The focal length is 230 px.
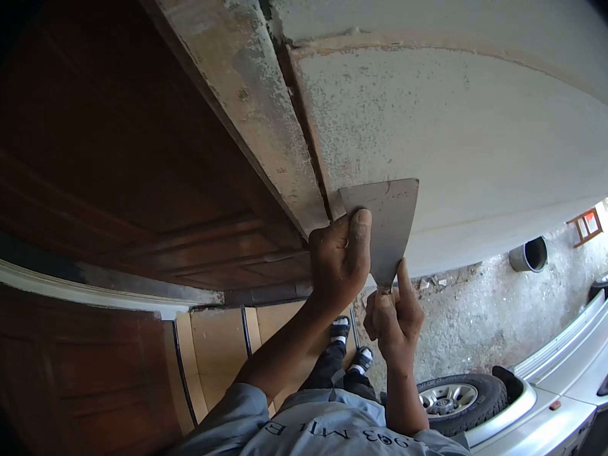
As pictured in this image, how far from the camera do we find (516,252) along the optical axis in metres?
1.292

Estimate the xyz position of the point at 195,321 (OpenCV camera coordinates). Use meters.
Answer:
(-0.685, 0.570, 1.254)

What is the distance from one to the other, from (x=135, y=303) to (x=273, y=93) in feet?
3.573

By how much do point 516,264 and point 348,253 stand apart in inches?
82.19

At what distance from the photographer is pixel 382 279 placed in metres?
0.241

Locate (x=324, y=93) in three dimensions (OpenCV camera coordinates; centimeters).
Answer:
(0.9, -6.7, 10.1)

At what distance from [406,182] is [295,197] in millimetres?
101

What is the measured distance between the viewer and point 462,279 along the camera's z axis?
1.430 meters

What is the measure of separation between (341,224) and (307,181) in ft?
0.168

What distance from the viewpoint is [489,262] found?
1.433 metres

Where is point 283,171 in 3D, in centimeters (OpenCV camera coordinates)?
(-1.5, -4.2, 17.2)

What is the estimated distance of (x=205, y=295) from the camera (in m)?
1.281

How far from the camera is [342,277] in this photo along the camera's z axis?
207 millimetres

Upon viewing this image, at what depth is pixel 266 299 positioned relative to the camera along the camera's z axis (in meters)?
1.502

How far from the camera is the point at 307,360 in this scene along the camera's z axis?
4.188 ft

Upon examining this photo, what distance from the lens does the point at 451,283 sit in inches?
56.80
